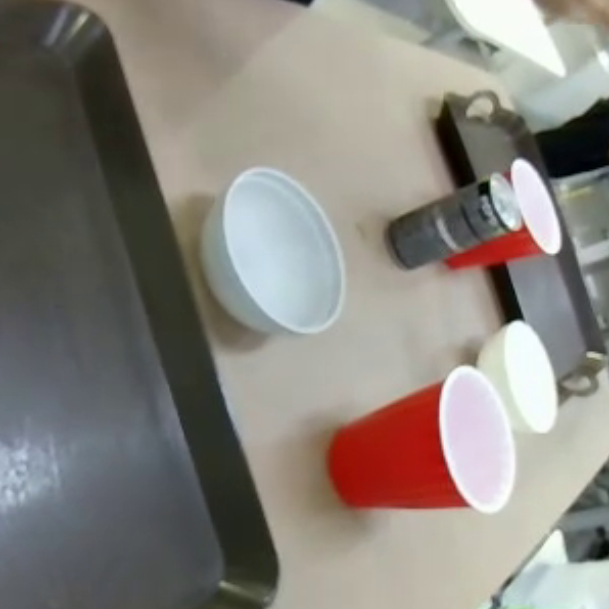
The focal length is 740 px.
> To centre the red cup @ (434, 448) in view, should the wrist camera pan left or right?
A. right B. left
A. right
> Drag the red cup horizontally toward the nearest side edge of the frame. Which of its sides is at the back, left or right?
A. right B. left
B. left
